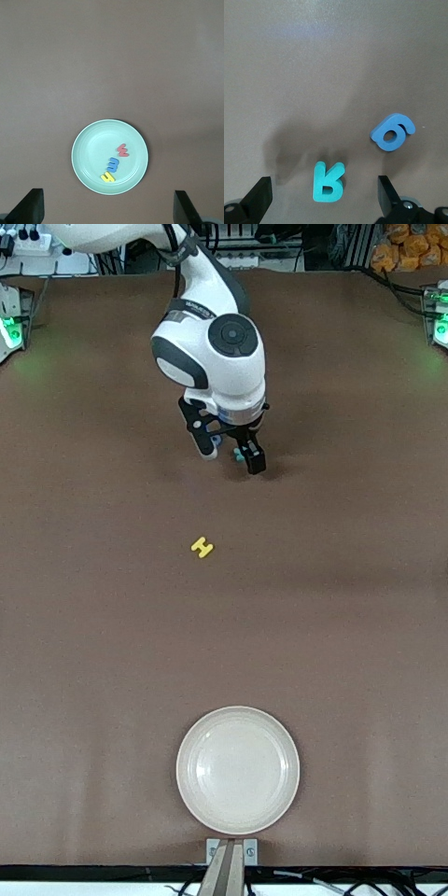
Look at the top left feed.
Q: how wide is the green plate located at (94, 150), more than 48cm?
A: nope
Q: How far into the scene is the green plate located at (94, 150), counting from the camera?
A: roughly 59.4cm
